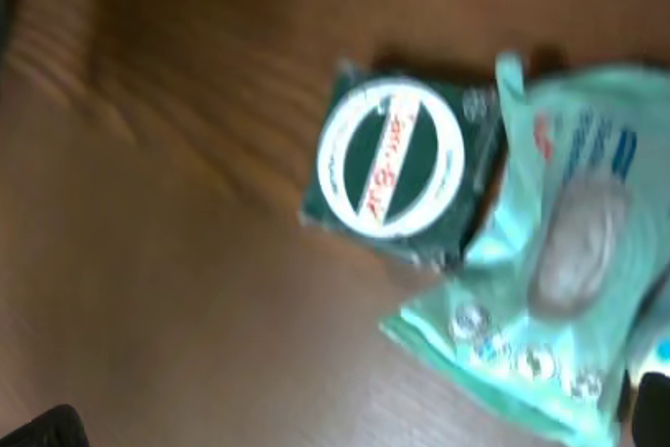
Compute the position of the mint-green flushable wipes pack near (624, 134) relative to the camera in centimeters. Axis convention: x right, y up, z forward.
(8.1, 3.1, 15.3)
